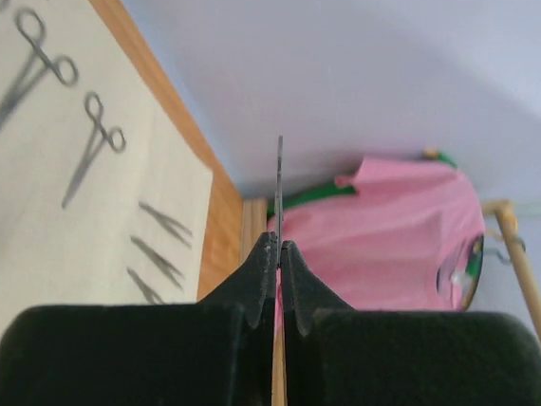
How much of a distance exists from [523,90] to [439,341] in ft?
2.36

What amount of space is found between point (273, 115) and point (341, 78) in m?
0.13

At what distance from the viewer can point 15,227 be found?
27.4cm

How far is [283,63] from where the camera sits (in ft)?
1.80

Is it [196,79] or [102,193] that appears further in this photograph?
[196,79]

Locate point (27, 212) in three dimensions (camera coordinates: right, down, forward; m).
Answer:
(-0.186, 0.008, 0.285)

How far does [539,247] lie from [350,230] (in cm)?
47.8

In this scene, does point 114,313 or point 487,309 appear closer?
point 114,313

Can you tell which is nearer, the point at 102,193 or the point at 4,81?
the point at 4,81

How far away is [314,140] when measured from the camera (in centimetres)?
69.9

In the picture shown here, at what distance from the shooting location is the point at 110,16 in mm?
425

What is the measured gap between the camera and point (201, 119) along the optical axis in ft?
2.12

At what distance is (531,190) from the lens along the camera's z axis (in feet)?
2.79

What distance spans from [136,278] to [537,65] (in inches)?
25.47

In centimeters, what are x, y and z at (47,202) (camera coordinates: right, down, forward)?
(-18.2, 0.0, 30.5)

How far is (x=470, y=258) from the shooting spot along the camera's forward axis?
77.3 cm

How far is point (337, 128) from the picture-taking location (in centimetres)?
67.0
